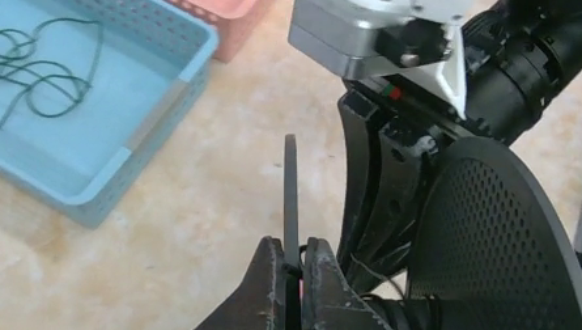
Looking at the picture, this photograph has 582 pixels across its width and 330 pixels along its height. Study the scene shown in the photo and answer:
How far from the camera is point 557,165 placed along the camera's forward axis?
23.76 inches

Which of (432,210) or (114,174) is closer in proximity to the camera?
(432,210)

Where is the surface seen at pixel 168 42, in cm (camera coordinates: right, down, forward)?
(-12.4, -12.3, 57.5)

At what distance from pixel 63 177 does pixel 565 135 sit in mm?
528

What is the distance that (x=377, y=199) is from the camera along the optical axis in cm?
27.8

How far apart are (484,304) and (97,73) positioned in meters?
0.503

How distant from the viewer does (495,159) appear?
0.184 m

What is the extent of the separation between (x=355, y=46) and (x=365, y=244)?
0.121 meters

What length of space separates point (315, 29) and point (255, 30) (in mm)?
438

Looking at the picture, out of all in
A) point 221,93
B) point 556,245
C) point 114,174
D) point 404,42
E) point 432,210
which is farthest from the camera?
point 221,93

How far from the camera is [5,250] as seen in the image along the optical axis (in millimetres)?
500

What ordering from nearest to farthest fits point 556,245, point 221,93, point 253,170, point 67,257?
point 556,245 < point 67,257 < point 253,170 < point 221,93

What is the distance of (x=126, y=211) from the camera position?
528 millimetres

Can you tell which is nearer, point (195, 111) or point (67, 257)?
point (67, 257)

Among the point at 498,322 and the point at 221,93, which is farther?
the point at 221,93

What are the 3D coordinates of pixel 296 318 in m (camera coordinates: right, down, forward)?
(0.001, 0.026, 0.095)

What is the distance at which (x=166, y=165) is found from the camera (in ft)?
1.819

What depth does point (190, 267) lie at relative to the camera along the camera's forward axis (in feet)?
1.679

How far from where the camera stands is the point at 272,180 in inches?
22.06

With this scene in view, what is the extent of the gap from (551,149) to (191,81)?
1.281 ft

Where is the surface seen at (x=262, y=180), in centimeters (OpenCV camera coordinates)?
(-2.8, 1.5, 55.9)

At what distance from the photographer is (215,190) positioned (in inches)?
21.56

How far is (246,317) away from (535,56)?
22.8 centimetres
